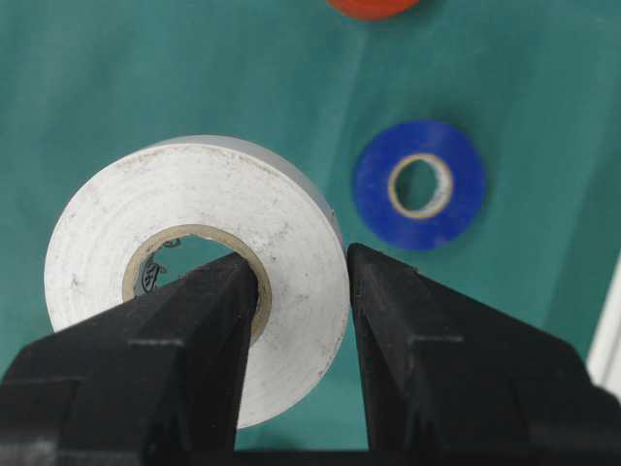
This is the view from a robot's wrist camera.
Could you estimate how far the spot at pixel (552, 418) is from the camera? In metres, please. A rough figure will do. Around 0.08 metres.
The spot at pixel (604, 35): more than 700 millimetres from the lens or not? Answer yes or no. no
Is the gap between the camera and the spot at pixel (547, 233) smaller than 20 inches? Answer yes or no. yes
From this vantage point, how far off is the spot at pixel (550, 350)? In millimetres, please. Maybe 86 millimetres.
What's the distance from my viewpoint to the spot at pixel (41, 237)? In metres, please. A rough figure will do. Roughly 0.36 metres.
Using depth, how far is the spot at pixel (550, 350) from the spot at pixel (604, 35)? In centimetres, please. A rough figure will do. It comes to 34 centimetres.
